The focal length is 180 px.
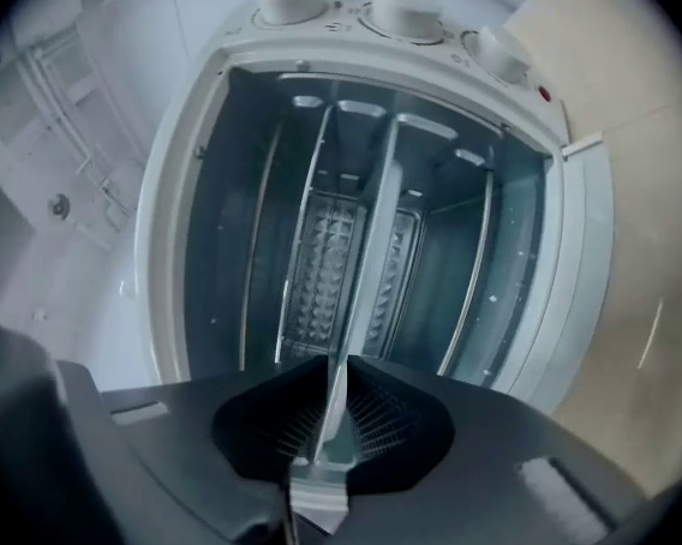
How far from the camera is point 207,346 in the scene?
0.109 m

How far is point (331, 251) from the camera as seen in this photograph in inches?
12.47

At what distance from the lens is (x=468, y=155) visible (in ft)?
0.354

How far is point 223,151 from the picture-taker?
0.281 feet

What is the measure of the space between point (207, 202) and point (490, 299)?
0.216 meters

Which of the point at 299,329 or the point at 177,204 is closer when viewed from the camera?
the point at 177,204

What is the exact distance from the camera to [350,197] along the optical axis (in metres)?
0.293

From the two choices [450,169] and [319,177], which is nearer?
[450,169]

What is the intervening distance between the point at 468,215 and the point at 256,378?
0.251m

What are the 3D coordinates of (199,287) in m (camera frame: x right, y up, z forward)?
(-0.089, -0.010, 0.097)

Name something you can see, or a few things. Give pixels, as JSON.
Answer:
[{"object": "baking tray", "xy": [371, 233]}, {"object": "open door", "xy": [575, 269]}]

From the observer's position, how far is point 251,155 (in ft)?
0.360

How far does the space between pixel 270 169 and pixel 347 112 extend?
0.236ft

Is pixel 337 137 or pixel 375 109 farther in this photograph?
pixel 337 137

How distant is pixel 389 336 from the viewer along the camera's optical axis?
13.26 inches

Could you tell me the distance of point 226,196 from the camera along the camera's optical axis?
0.333 feet

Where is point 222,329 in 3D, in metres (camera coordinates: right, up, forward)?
(-0.093, -0.046, 0.125)

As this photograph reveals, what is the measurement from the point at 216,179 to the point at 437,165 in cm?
17.2
